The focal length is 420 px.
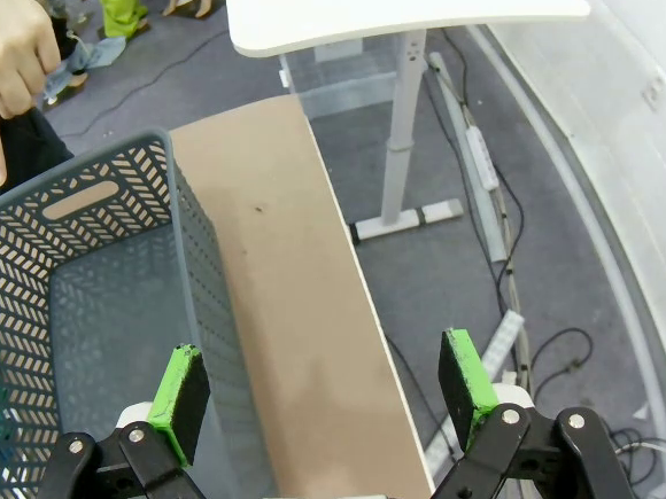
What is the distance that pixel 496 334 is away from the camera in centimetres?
117.6

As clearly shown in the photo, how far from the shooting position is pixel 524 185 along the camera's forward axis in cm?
140.1

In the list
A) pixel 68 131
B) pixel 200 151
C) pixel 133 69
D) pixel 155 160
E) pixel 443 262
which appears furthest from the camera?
pixel 133 69

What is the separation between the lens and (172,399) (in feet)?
0.344

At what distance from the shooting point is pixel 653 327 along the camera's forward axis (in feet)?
3.548

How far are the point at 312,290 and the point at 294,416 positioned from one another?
4.29 inches

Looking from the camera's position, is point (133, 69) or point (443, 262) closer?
point (443, 262)

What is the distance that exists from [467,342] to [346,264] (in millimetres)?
249

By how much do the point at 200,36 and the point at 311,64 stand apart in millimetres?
653

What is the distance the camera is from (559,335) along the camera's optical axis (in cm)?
118.1

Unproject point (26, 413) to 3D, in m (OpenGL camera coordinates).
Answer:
(-0.274, -0.146, -0.282)

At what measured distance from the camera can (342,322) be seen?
1.143 ft

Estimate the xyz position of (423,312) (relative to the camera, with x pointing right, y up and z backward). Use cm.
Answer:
(27.5, -19.2, -125.0)

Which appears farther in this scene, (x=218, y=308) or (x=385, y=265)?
(x=385, y=265)

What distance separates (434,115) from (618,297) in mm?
967

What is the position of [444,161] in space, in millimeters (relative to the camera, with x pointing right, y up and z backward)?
(405, 321, -1464)

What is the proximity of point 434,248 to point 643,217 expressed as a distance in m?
0.714

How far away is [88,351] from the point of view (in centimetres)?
34.8

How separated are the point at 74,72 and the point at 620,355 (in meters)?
2.727

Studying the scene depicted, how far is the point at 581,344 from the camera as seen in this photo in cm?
115.9

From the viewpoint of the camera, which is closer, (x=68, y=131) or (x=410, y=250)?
(x=410, y=250)

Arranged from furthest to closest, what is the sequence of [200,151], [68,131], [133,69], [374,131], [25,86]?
[133,69] → [68,131] → [374,131] → [200,151] → [25,86]

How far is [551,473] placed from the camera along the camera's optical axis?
0.083 m
